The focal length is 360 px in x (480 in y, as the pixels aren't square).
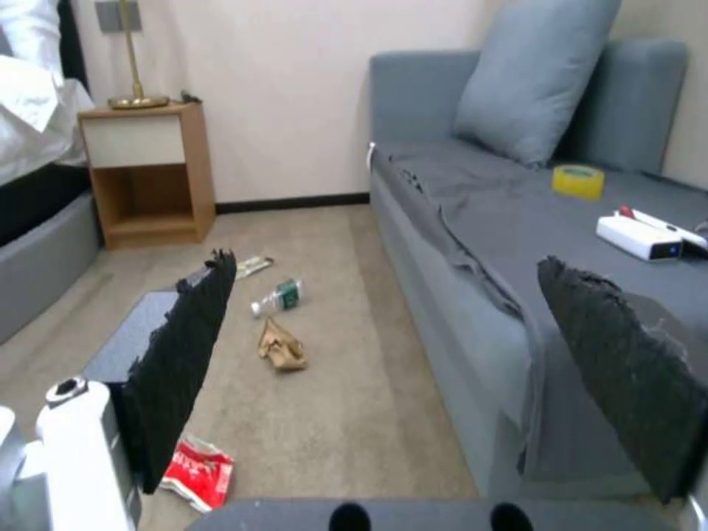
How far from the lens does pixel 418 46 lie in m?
1.780

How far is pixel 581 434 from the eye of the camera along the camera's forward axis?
19.88 inches

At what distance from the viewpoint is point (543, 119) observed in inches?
44.45

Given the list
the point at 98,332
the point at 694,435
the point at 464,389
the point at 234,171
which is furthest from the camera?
the point at 234,171

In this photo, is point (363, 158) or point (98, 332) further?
point (363, 158)

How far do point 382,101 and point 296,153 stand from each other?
19.33 inches

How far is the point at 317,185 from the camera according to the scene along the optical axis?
6.303 ft

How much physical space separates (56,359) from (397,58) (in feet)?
5.023

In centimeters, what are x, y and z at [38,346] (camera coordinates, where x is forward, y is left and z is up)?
(102.9, 91.8, -18.0)

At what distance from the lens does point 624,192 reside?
92.3 cm

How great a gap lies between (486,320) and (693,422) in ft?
1.689

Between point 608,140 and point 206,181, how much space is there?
164.7 cm

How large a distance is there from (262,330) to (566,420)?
82.2cm

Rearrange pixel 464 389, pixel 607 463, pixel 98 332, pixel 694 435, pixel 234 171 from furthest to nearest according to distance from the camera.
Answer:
pixel 234 171, pixel 98 332, pixel 464 389, pixel 607 463, pixel 694 435

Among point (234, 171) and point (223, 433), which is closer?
point (223, 433)

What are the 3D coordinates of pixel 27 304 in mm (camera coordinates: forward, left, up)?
(1110, 1025, -95)

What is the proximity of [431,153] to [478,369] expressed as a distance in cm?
86.7

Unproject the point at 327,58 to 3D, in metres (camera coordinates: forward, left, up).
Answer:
(1.753, 0.129, 0.763)

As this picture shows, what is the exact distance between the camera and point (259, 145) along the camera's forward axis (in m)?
1.829

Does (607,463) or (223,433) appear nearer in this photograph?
(607,463)

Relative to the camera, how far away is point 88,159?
1.441m

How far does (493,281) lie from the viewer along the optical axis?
584 mm

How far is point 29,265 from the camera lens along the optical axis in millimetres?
1117
